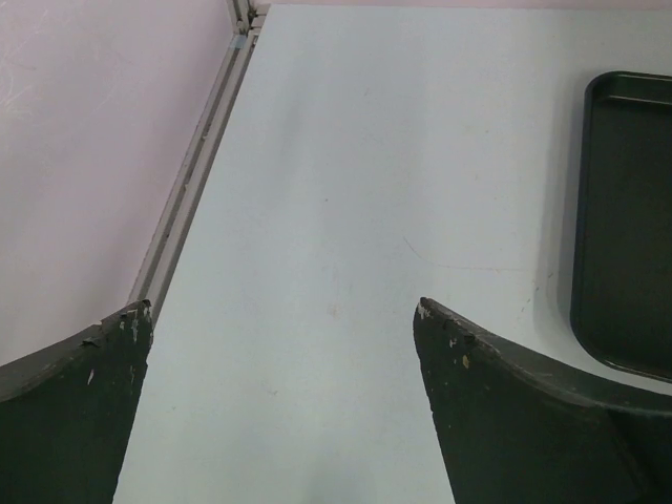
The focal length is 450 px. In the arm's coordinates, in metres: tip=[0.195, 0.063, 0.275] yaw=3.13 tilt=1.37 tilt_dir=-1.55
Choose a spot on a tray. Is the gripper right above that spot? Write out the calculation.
Tray: pixel (648, 310)
Going straight down, the gripper lands at: (330, 425)
Offset right in the image ≈ 0.285 m
Offset up in the image ≈ 0.088 m
Image right, in the arm's axes = (cos(yaw), sin(yaw)) = (cos(3.13), sin(3.13)) = (-1.000, 0.012)
Image up, in the arm's axes = (-sin(yaw), cos(yaw)) = (-0.012, -1.000)
Move = offset right × image right + offset up × image up = 0.285 × (-1.000, 0.012) + 0.088 × (-0.012, -1.000) = (-0.286, -0.085) m
New position = tip + move = (0.195, 0.063) + (-0.286, -0.085) = (-0.091, -0.022) m
Length of the move = √((-0.286)² + (-0.085)²) = 0.298 m
Lined up (within 0.02 m)? 0.298 ≥ 0.02, so no
